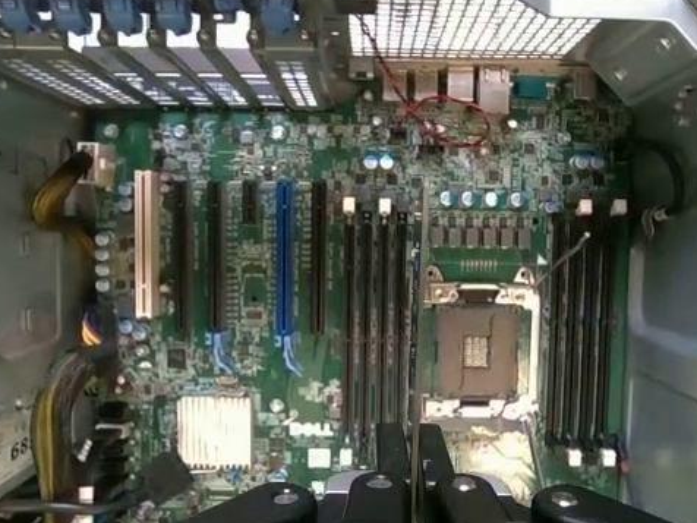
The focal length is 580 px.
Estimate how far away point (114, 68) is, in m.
0.26
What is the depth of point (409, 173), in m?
0.34
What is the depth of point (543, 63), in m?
0.31
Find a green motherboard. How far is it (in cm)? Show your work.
Position in the image: (353, 274)
Endpoints: (116, 326), (624, 285)
Size in the image = √((624 − 116)² + (326 − 285)²) = 510 px
Physical size ≈ 30.7 cm
Distance from the camera = focal length × physical size / size in the image = 580 × 30.7 / 510 = 34.9 cm
